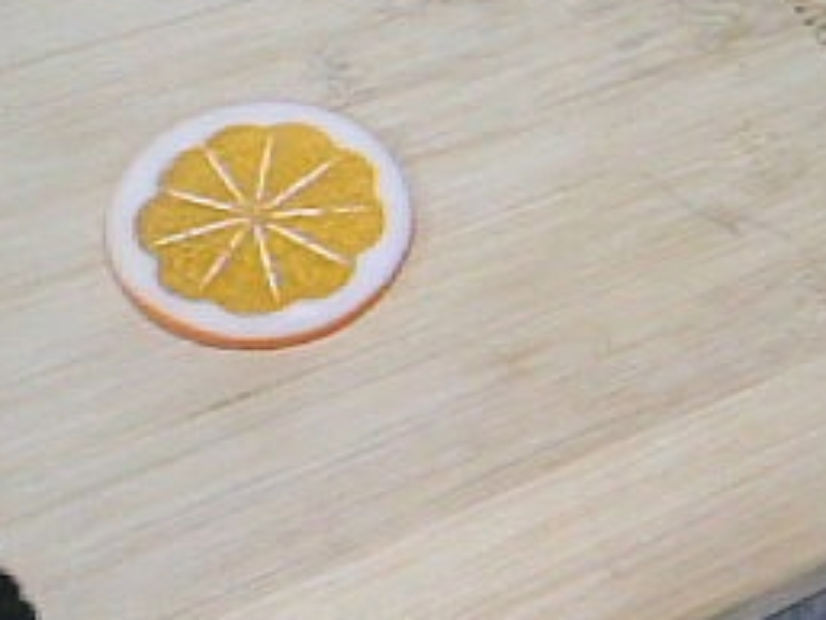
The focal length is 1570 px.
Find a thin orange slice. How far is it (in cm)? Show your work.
Position in the image: (258, 226)
Opposite edges: (107, 224), (409, 224)
Size in the image = 409 - 107 = 302 px
Actual size ≈ 5.6 cm
Distance from the camera = focal length × actual size / size in the image = 1570 × 5.6 / 302 = 29.1 cm
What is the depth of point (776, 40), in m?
0.34
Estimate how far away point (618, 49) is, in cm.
34.0
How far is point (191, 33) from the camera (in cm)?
33.3
